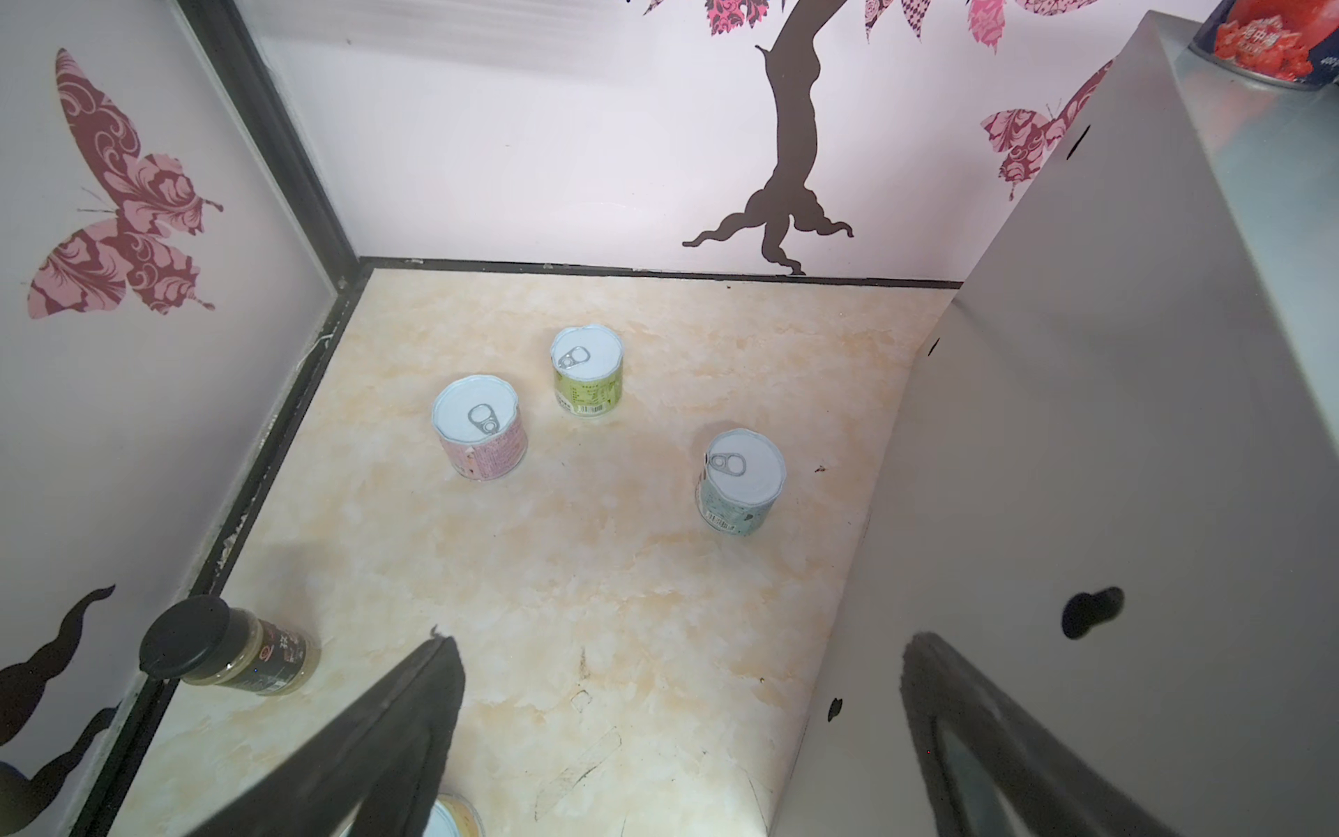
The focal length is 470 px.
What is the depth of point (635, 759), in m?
0.339
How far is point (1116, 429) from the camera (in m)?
0.170
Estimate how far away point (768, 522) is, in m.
0.458
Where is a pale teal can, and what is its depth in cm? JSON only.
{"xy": [740, 482], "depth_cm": 41.4}
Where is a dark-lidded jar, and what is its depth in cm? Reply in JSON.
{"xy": [229, 649], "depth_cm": 27.6}
